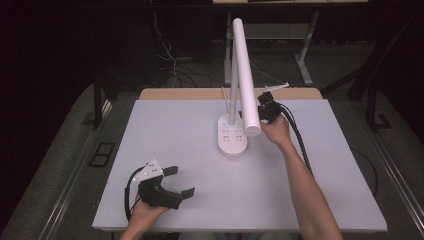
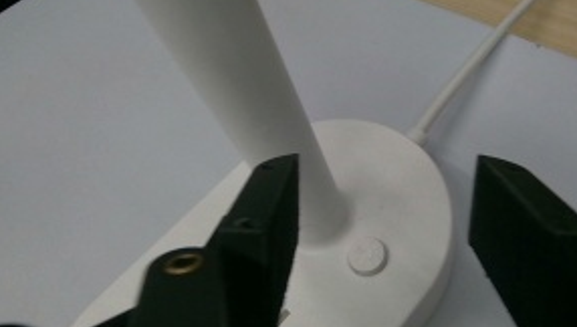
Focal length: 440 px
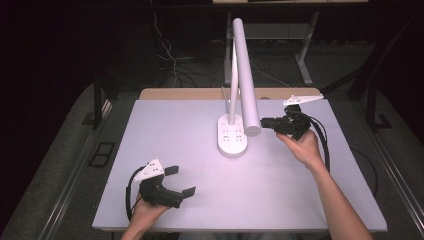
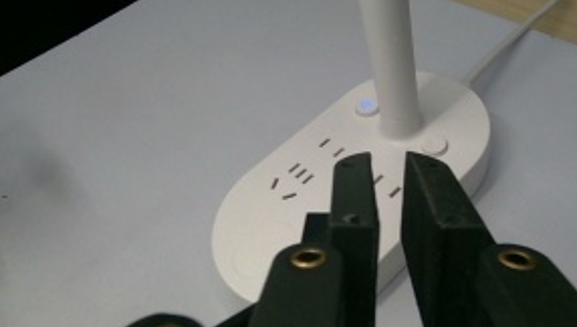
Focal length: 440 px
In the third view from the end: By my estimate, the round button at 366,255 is 154 millimetres from the camera.
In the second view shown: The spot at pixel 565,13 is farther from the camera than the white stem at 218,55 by 151 millimetres.
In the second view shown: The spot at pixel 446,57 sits 234 millimetres from the camera.
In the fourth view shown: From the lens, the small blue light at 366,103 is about 269 millimetres away.
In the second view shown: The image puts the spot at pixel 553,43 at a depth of 235 millimetres.
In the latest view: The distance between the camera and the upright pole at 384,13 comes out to 186 millimetres.
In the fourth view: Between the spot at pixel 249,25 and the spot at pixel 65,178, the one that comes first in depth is the spot at pixel 65,178.
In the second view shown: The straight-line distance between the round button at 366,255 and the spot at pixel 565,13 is 209 millimetres.
